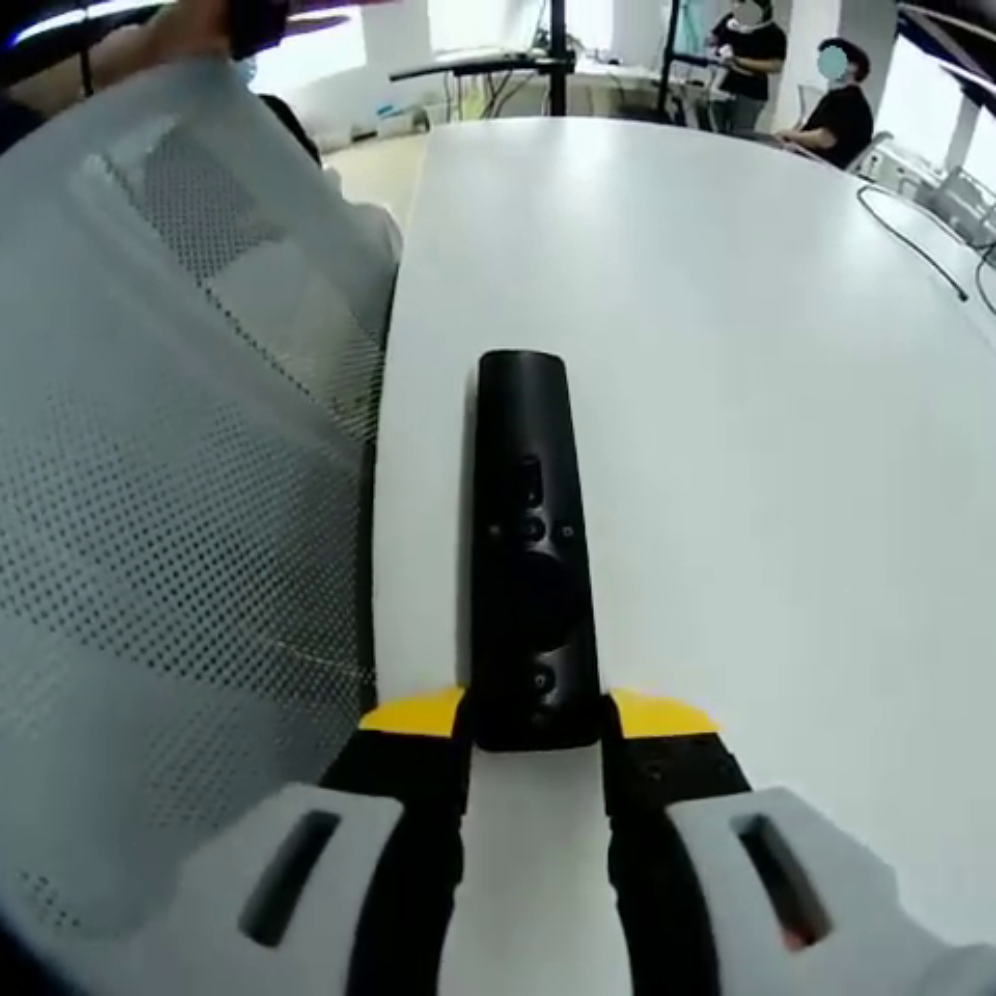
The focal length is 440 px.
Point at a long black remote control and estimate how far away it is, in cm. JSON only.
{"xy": [534, 689], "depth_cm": 11.1}
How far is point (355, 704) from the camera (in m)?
0.130
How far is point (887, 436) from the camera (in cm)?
18.0
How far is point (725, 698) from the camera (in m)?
0.125
